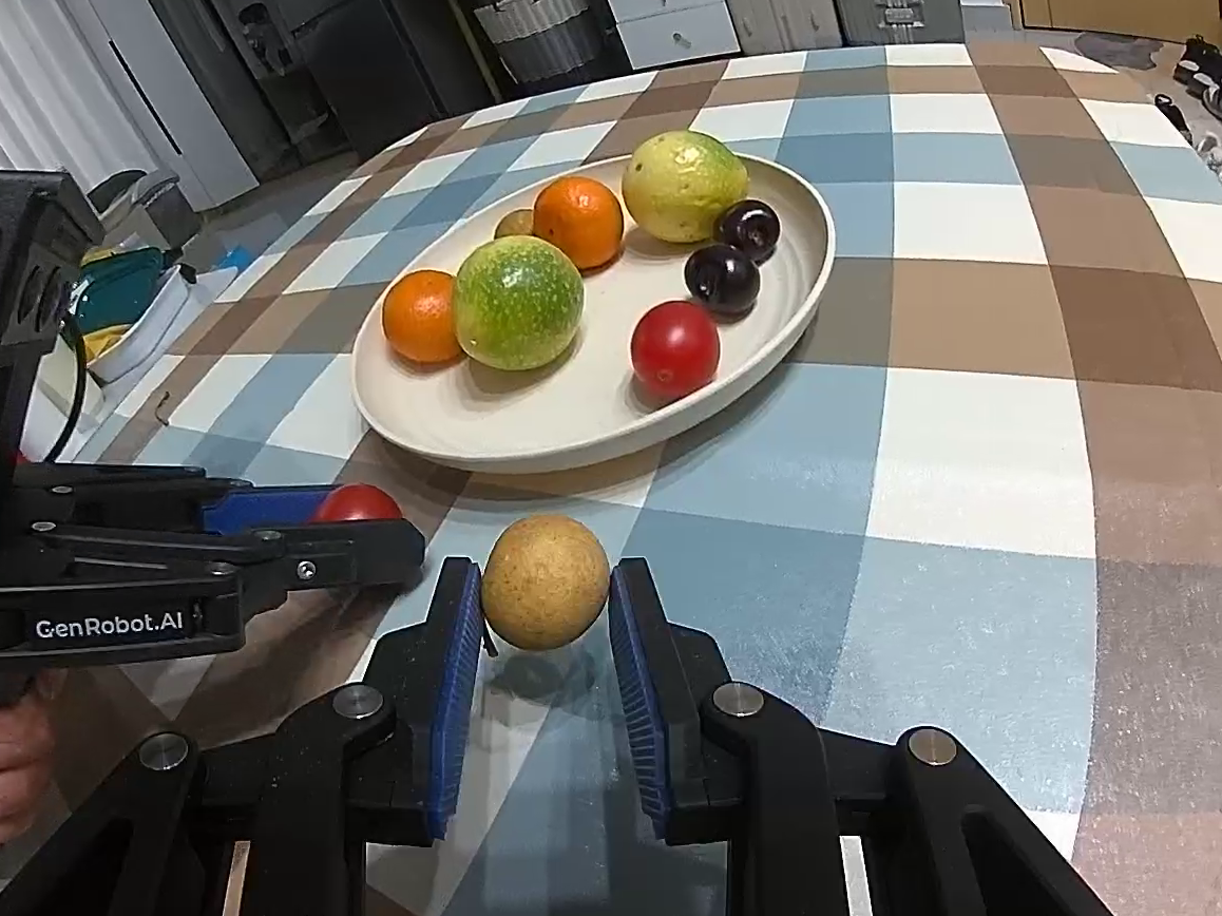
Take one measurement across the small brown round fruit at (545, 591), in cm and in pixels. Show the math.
Physical size ≈ 2.7 cm
Edge pixels: (545, 514), (545, 650)
Apparent size = 650 - 514 = 136 px
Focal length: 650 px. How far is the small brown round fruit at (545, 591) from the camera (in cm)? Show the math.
Depth = focal length · physical size / apparent size = 650 · 2.7 / 136 = 12.9 cm
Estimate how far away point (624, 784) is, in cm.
13.2
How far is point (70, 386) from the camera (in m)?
0.670
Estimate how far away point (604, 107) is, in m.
0.471
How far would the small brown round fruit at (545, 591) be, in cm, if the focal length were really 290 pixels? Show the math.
Depth = focal length · physical size / apparent size = 290 · 2.7 / 136 = 5.8 cm
